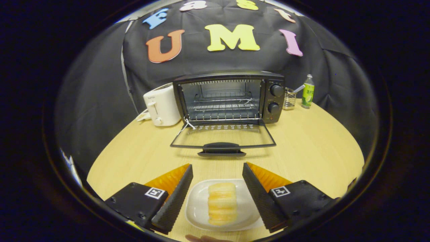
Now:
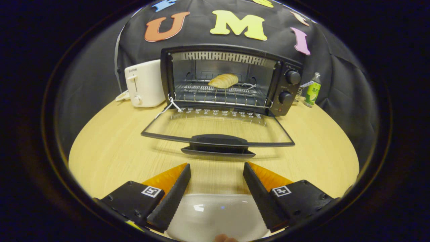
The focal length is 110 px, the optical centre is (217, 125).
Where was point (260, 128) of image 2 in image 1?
[254, 135]
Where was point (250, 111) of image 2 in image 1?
[245, 123]
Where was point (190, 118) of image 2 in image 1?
[202, 133]
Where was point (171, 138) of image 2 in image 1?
[190, 147]
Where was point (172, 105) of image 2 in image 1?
[188, 124]
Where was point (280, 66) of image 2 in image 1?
[264, 83]
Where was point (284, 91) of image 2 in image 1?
[271, 103]
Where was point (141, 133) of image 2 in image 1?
[170, 145]
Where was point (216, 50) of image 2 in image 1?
[213, 80]
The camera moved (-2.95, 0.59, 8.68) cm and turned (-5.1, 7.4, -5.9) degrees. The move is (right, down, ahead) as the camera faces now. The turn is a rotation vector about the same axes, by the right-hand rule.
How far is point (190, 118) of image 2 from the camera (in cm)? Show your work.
Match in image 1: (202, 133)
Lens distortion: small
Corrected for the turn = (202, 133) rotated by (5.1, -7.4, 5.9) degrees = (187, 121)
Disparity in x = 187 - 190 = -3 px, too small to triangulate
Estimated depth: about 25.7 cm
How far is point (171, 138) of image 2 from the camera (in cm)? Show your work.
Match in image 1: (190, 147)
Lens distortion: small
Corrected for the turn = (190, 147) rotated by (5.1, -7.4, 5.9) degrees = (173, 134)
Disparity in y = 134 - 138 = -4 px, too small to triangulate
Estimated depth: about 14.1 cm
